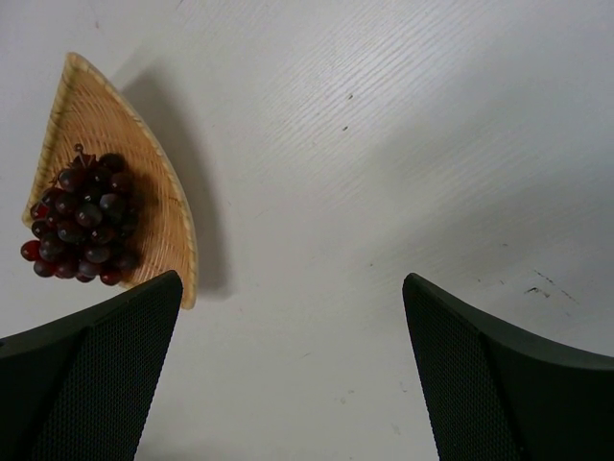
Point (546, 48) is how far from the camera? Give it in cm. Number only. 21.6
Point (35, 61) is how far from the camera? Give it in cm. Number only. 38.5
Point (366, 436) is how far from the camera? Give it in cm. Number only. 35.7
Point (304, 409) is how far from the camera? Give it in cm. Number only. 37.8
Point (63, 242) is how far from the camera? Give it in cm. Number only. 33.0
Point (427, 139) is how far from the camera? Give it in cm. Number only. 25.6
